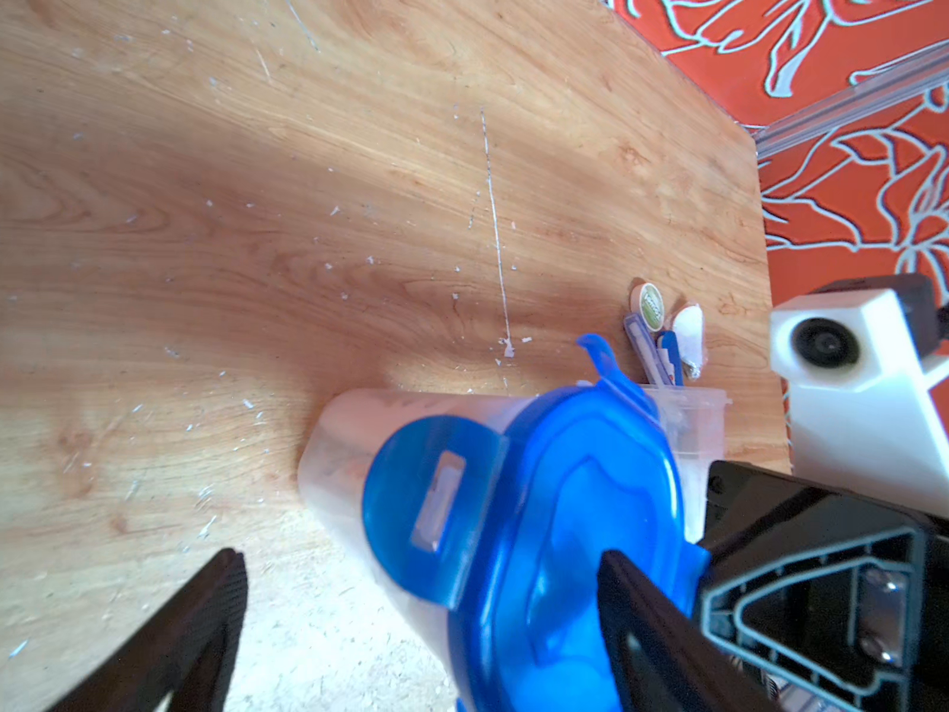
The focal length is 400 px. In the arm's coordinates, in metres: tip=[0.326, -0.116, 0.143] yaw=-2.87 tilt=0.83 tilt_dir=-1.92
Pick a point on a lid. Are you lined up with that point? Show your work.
Lid: pixel (569, 485)
Going straight down, the gripper lands at: (427, 570)
Error right in the image ≈ 0.032 m
Error up in the image ≈ 0.018 m
Image right, in the arm's axes = (cos(yaw), sin(yaw)) = (cos(-2.87), sin(-2.87)) = (-0.963, -0.268)
Image up, in the arm's axes = (-sin(yaw), cos(yaw)) = (0.268, -0.963)
Move = error right * image right + error up * image up = 0.032 * (-0.963, -0.268) + 0.018 * (0.268, -0.963) = (-0.026, -0.026) m
Goal = tip + move = (0.326, -0.116) + (-0.026, -0.026) = (0.300, -0.142) m
Length of the move = sqrt((-0.026)^2 + (-0.026)^2) = 0.037 m
Lined up (within 0.02 m)? 0.037 >= 0.02, so no
